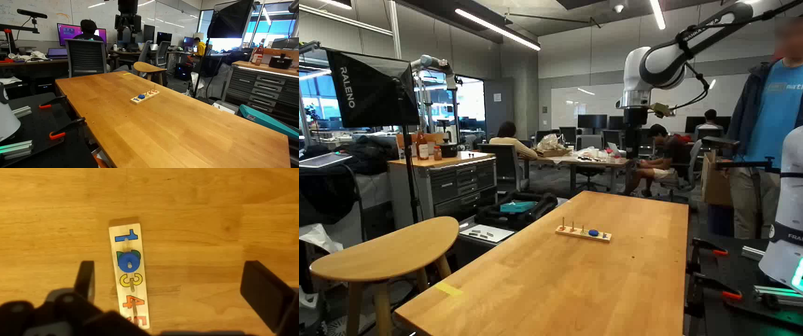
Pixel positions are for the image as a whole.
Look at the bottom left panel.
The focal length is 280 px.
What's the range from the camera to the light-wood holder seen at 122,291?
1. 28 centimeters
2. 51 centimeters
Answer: 2
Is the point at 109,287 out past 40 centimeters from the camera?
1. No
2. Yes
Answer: 2
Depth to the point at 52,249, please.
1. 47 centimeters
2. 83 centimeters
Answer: 1
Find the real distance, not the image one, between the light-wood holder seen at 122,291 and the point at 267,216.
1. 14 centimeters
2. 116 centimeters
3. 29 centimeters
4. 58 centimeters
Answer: 3
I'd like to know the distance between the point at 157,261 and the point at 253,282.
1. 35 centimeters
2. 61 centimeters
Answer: 1
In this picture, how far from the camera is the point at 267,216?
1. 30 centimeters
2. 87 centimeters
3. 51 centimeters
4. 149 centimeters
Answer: 3
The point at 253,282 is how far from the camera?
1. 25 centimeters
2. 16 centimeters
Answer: 2
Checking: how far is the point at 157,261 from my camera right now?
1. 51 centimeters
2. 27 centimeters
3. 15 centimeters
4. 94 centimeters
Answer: 1
